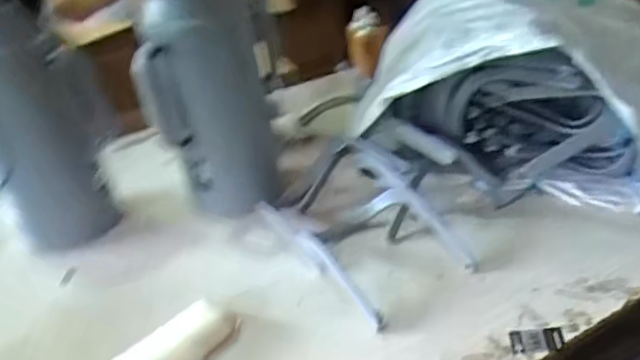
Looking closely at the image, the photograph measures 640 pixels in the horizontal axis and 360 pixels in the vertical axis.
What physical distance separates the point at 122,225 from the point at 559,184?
2.132 feet

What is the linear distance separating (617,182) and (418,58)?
0.336 meters

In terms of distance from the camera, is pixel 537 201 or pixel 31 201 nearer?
pixel 537 201

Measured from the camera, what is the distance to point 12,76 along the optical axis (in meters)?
0.817

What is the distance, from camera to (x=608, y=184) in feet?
2.555

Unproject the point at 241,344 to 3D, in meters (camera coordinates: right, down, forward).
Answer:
(-0.085, 0.180, 0.635)

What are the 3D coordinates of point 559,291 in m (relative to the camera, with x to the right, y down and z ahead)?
(0.271, 0.125, 0.623)

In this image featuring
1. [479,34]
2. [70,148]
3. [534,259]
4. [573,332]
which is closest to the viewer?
[573,332]

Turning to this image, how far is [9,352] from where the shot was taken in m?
0.730

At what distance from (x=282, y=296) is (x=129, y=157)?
1.811 feet

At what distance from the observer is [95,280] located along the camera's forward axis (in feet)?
2.587

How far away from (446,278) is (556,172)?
0.850 feet

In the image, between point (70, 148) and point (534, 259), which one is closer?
point (534, 259)

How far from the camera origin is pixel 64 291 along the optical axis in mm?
785

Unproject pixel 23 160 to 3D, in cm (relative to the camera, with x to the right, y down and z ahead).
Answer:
(-41.9, -2.7, 85.2)

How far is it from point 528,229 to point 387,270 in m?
0.206

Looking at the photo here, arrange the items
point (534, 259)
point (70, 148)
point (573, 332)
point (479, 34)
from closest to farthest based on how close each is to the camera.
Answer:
point (573, 332) → point (534, 259) → point (479, 34) → point (70, 148)

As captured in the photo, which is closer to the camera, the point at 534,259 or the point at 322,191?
the point at 534,259

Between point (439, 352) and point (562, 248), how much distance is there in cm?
22.6

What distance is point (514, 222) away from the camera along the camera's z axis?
75.1 centimetres

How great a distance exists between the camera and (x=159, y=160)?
1086mm

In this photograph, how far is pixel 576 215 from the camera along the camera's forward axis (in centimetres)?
74.1

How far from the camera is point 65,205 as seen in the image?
0.888 meters
